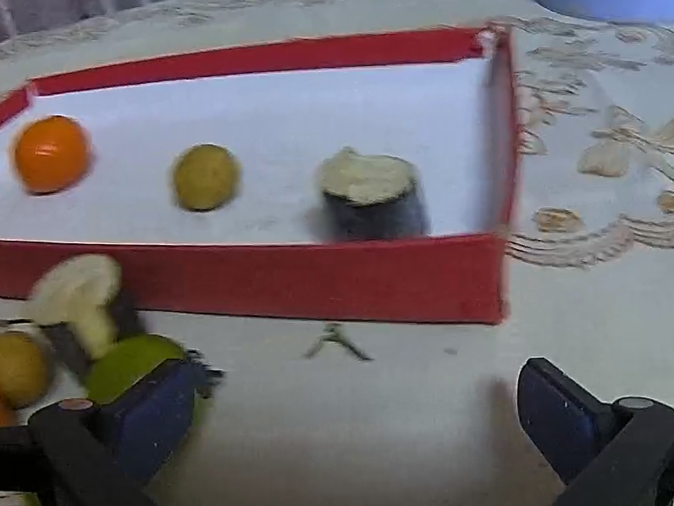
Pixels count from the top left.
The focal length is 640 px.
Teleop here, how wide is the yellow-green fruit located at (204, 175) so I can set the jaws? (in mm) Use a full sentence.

Width-wise, the yellow-green fruit located at (204, 175) comes in at 30 mm.

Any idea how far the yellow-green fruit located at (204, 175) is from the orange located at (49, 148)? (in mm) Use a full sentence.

The vector from the yellow-green fruit located at (204, 175) to the orange located at (49, 148) has a length of 103 mm.

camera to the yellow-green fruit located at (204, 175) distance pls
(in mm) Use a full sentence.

The yellow-green fruit located at (204, 175) appears at a camera distance of 267 mm.

